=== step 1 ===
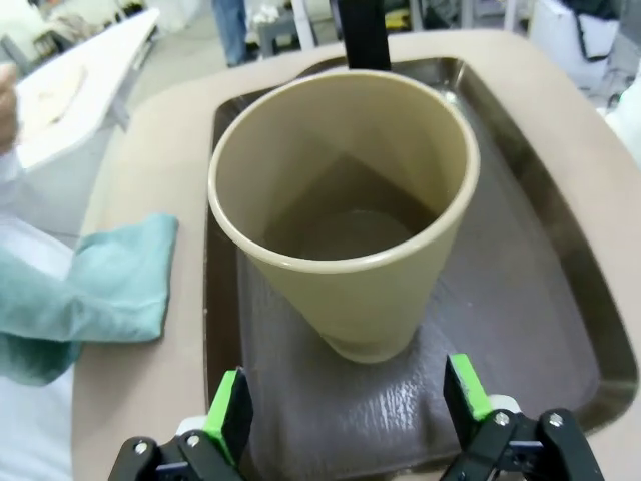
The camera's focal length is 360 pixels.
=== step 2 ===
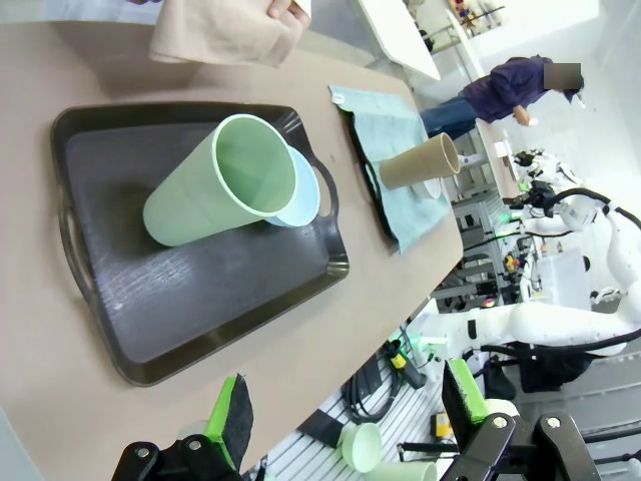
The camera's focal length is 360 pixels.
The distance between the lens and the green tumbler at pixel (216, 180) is ten inches.
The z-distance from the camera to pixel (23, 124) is ten inches.
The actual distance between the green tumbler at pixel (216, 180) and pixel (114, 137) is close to seven inches.
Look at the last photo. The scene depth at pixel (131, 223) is fourteen inches.
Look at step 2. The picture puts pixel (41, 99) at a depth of eleven inches.
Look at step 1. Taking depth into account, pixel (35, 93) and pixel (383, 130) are thirty-nine inches apart.
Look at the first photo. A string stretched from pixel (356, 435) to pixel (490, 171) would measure ten inches.
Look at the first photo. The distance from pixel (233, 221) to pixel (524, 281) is eight inches.
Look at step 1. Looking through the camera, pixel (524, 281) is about nine inches away.
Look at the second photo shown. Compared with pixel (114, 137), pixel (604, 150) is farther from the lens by one hundred six inches.
